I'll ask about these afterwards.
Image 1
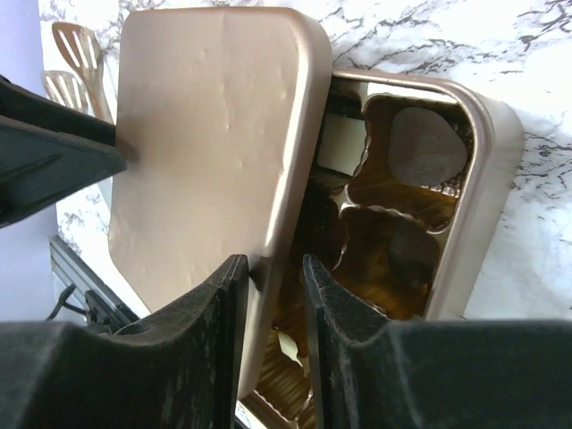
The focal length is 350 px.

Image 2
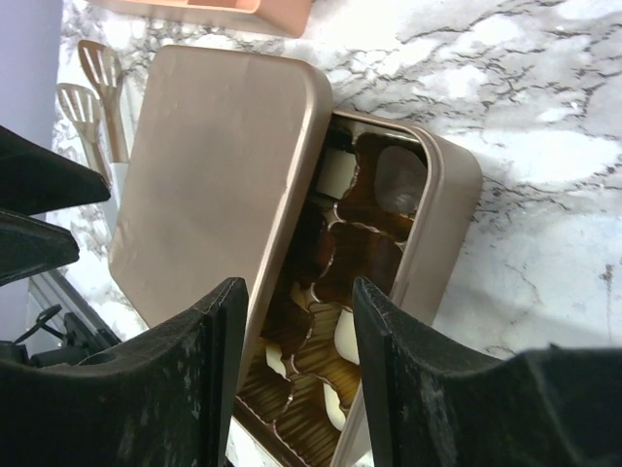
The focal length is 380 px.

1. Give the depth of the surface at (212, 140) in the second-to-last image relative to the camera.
about 16.6 cm
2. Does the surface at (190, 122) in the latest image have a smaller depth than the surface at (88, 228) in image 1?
yes
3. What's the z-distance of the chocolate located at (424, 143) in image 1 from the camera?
about 14.1 cm
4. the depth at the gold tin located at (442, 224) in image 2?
about 16.3 cm
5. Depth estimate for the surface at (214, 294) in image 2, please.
about 12.0 cm
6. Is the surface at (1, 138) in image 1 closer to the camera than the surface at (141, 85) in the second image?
yes
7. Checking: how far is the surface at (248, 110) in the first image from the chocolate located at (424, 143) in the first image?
about 7.4 cm
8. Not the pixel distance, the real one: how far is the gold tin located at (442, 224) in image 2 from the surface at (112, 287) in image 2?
about 43.4 cm
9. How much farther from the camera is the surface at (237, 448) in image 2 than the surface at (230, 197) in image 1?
15.7 cm
